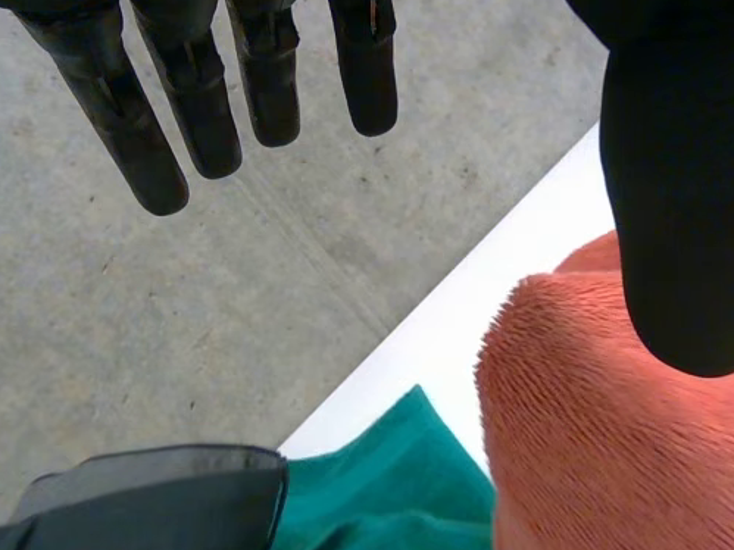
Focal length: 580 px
Where along the depth axis is pixel (497, 40), counting from the camera? about 0.743 m
Where along the depth axis is pixel (444, 458), counting from the camera? about 0.369 m
Where along the depth axis is pixel (68, 171), counting from the camera? about 0.566 m
Where along the depth axis is pixel (359, 259), counting from the camera? about 0.669 m
Where along the depth axis is pixel (430, 59), counting from the camera? about 0.708 m
